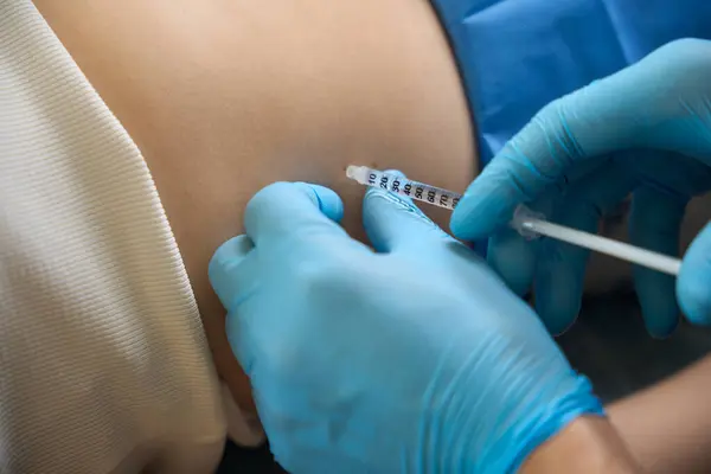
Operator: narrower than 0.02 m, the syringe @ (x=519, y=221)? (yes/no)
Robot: Yes.
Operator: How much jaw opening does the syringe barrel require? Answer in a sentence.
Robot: A grasp on the syringe barrel requires a jaw opening of about 0.007 m.
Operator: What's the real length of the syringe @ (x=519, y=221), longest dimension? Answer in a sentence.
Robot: Measured along its longest side, the syringe @ (x=519, y=221) is about 0.144 m.
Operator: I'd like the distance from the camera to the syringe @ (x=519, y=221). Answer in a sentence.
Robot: The distance from the camera to the syringe @ (x=519, y=221) is 0.419 m.
